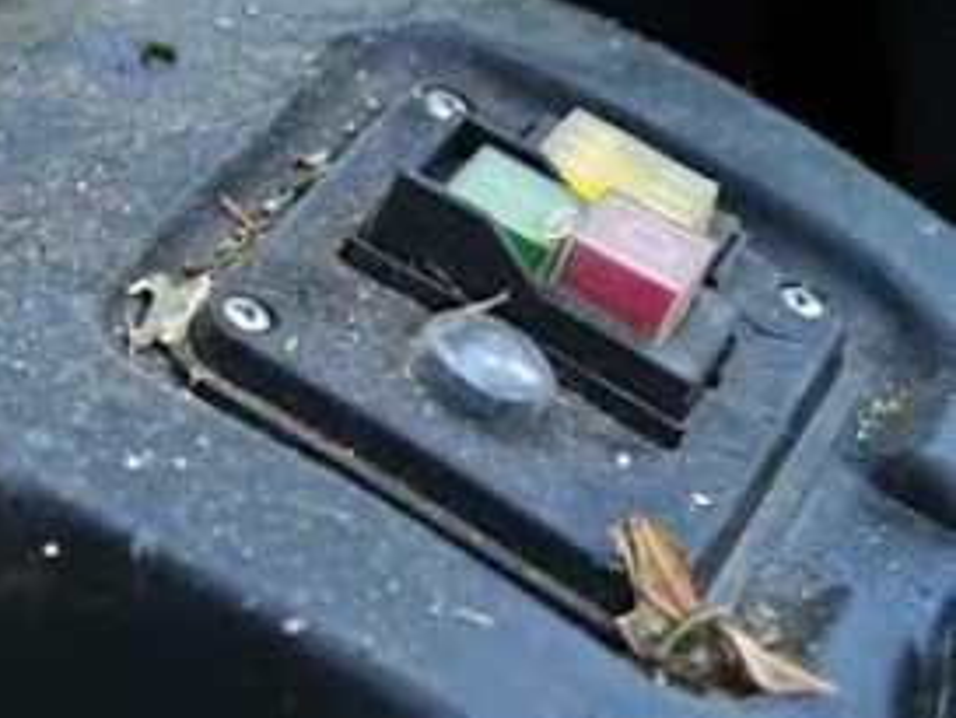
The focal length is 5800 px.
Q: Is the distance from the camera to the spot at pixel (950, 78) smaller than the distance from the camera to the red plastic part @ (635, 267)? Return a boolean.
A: false
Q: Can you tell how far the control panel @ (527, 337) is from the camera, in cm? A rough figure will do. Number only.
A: 88
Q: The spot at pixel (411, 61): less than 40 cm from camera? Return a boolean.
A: false
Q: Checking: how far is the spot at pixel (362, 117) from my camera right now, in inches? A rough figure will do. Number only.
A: 38
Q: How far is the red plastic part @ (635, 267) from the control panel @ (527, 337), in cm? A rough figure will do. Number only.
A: 2
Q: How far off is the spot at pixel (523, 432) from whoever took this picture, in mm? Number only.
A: 867
